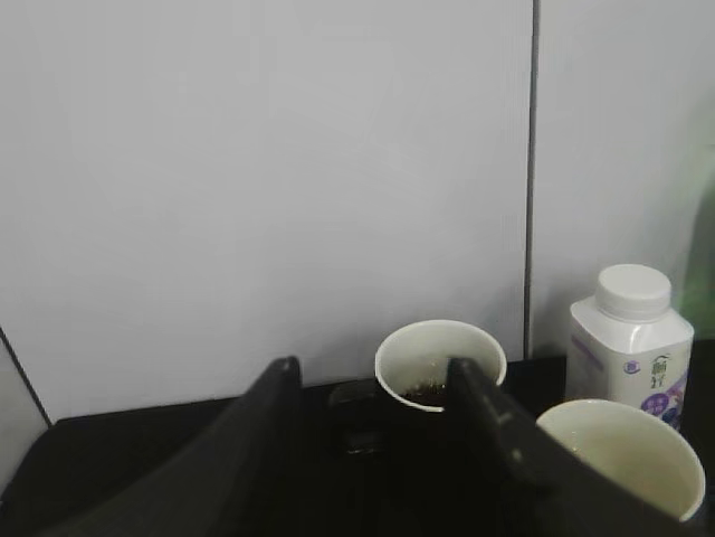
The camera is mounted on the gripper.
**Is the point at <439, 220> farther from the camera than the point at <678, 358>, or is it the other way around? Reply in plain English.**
The more distant is the point at <439, 220>.

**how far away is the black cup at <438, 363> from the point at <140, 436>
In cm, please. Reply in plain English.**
About 22.4 centimeters, straight-line.

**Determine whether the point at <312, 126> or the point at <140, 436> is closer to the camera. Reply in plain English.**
The nearer one is the point at <312, 126>.

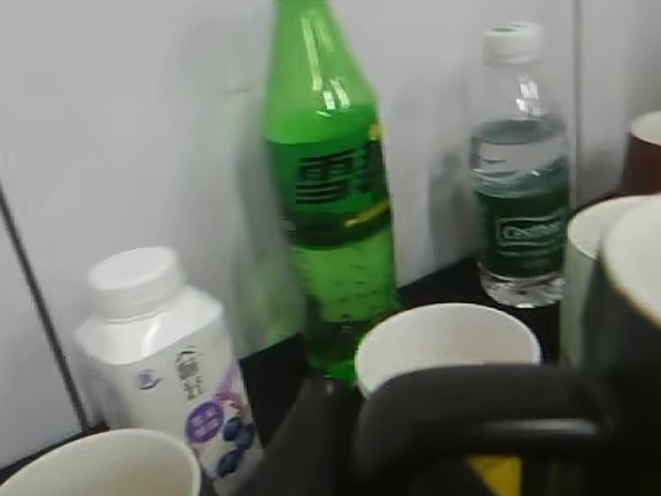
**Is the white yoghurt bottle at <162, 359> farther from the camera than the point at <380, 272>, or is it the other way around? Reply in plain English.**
The more distant is the point at <380, 272>.

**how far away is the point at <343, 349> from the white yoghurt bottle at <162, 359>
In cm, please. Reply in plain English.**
About 11.1 centimeters, straight-line.

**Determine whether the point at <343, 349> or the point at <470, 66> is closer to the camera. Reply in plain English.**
The nearer one is the point at <343, 349>.

